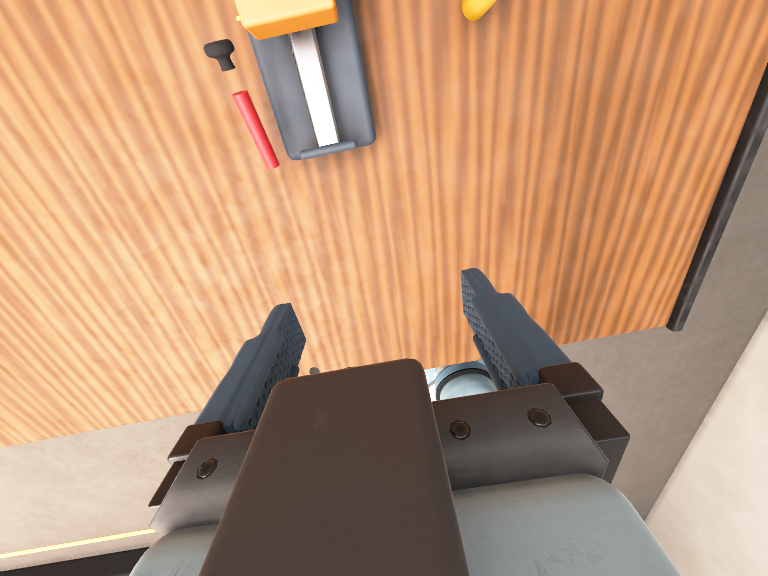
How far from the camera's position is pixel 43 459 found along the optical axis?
211.6 cm

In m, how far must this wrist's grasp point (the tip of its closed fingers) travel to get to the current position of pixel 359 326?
0.38

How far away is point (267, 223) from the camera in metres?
0.42

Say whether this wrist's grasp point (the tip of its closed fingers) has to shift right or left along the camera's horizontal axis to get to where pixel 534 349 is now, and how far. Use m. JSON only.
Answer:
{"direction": "right", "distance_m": 0.052}

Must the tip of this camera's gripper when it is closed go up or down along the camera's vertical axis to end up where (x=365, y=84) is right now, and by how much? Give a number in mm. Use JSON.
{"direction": "up", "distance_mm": 254}

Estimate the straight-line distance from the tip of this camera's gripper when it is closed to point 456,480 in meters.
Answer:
0.11

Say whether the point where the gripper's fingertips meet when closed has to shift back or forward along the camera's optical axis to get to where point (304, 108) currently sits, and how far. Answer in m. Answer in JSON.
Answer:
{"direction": "forward", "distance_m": 0.173}

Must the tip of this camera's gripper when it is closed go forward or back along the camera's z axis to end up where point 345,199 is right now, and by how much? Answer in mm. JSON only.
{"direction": "forward", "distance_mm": 255}

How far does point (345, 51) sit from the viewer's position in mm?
309

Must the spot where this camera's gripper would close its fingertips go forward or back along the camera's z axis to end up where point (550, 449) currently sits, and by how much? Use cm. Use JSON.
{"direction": "back", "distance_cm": 10.2}

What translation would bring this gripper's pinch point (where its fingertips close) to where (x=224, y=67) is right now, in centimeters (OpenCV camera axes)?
(-14.6, -21.6, 9.8)

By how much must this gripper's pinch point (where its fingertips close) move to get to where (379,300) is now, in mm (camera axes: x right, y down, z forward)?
(-5, 12, 342)

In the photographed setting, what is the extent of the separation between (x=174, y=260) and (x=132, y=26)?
0.29 meters

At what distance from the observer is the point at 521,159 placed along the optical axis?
0.40m

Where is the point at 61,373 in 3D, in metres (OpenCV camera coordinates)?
(-0.627, 0.166, 0.533)

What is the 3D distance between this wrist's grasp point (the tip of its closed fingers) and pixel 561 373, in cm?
9.6

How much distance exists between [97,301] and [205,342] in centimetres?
17.7

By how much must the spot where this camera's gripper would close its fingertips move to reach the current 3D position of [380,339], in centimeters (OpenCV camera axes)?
(-0.4, 9.1, 38.5)

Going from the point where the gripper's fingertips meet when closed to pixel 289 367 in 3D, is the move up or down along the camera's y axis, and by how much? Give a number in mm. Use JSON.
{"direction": "down", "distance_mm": 29}

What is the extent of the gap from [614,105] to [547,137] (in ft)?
0.30
